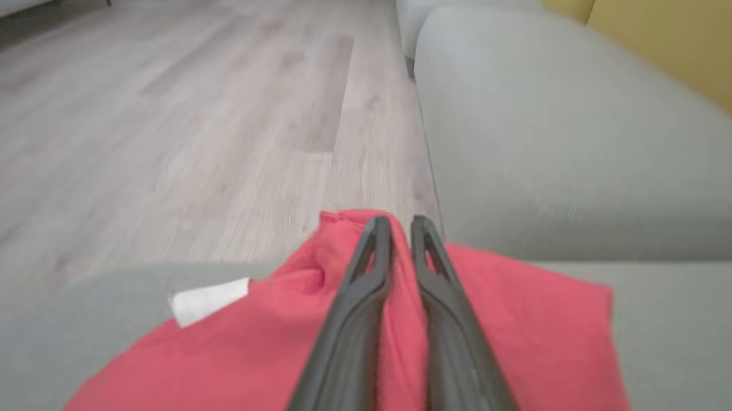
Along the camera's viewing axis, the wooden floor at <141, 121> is 1.2m out.
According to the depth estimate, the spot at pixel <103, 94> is 1.3m from the camera.
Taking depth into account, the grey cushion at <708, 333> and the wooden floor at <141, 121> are 1.4m apart.
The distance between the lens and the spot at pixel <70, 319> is 0.3m.
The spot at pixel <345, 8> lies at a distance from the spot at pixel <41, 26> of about 1.6m.
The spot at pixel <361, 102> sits 1.4m from the camera.
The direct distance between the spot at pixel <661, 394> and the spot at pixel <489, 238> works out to 0.3m.
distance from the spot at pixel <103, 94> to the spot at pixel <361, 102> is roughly 0.9m
